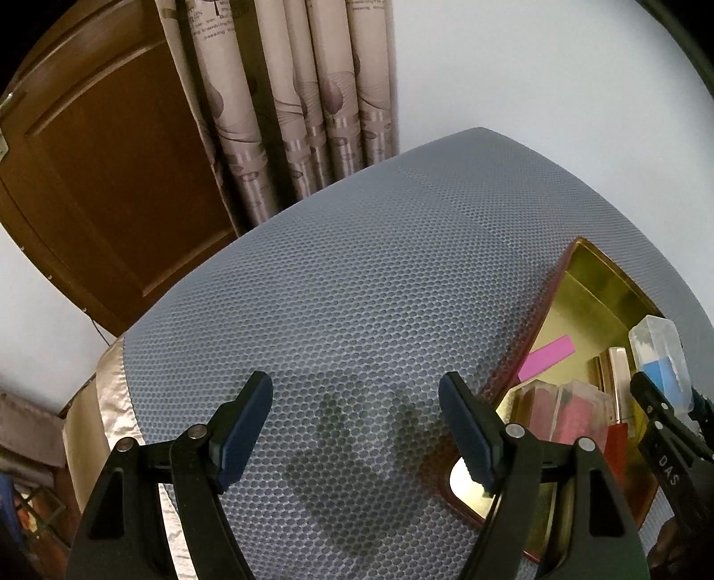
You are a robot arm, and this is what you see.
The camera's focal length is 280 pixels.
Judging from the image, how far is the spot at (217, 464) from the spot at (299, 192) (millimetres)? No need to be exact. -> 643 mm
In three-dimensional space, how far apart are the spot at (540, 297) and the spot at (402, 191) (millimetres)? No need to be exact. -> 185 mm
How far is the spot at (204, 412) located from the spot at (356, 450) (millimetres)? No need to be exact. -> 114 mm
i need the depth for the spot at (239, 417)
[millimetres] No need to be exact. -> 78 mm
